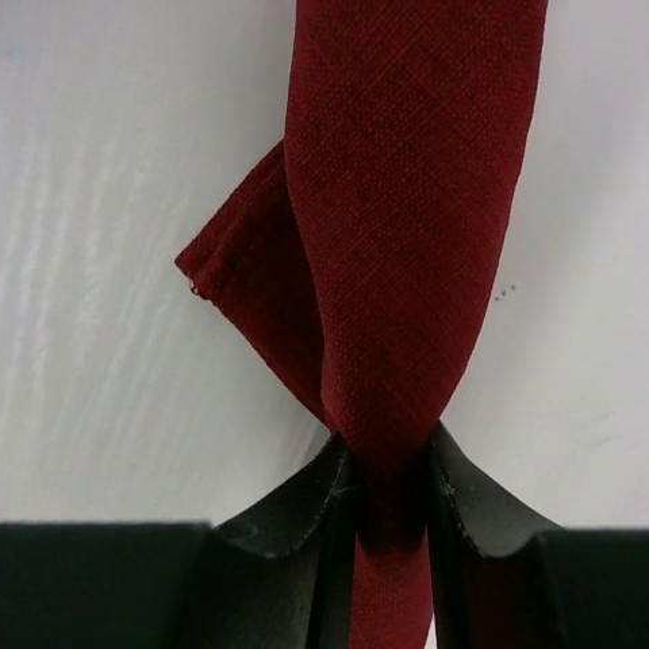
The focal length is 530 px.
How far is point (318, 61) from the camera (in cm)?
9.9
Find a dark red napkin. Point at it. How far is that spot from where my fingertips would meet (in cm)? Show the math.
Where the fingertips would meet: pixel (386, 399), depth ≈ 14.9 cm
Dark red napkin: pixel (349, 257), depth ≈ 10.8 cm
Forward = object depth - fingertip depth = 10.8 - 14.9 = -4.1 cm
Right of the fingertips ≈ -0.7 cm
Down from the fingertips ≈ -3.5 cm
Distance = √(forward² + right² + down²) = √((-4.1)² + (-0.7)² + (-3.5)²) = 5.4 cm
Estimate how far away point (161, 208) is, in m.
0.124
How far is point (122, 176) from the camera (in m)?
0.117
